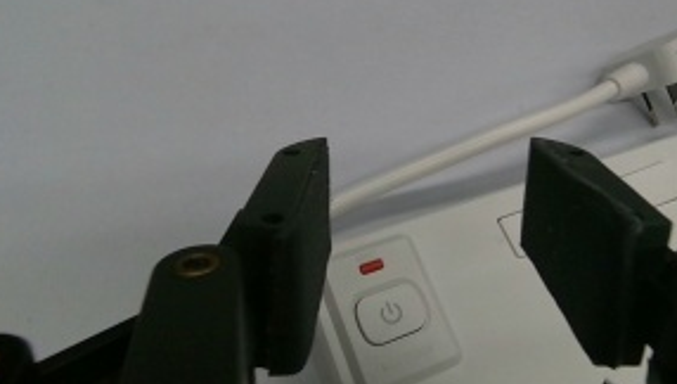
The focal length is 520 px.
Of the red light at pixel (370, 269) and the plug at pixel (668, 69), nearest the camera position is the red light.
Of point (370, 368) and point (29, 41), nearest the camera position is point (370, 368).
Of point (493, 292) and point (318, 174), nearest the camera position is point (318, 174).
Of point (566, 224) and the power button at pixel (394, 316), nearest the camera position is point (566, 224).
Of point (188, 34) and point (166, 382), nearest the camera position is point (166, 382).
